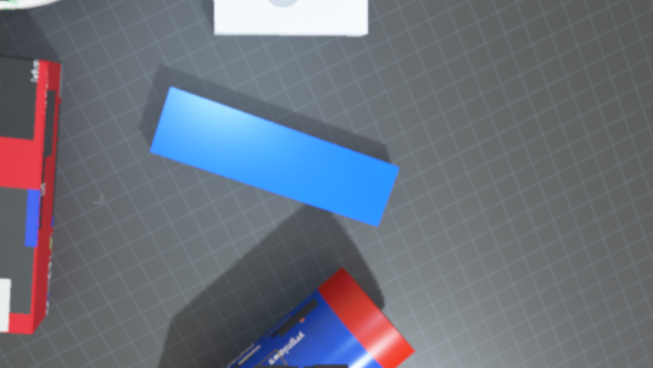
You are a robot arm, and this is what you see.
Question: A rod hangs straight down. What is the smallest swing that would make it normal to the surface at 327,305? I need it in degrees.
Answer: 62

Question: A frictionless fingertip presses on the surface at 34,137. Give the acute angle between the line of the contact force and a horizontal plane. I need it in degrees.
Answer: 89

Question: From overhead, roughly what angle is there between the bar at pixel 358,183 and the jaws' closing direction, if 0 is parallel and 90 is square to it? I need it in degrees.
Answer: 20

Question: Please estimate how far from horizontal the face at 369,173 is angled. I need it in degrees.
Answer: 0

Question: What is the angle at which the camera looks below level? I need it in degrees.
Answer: 77

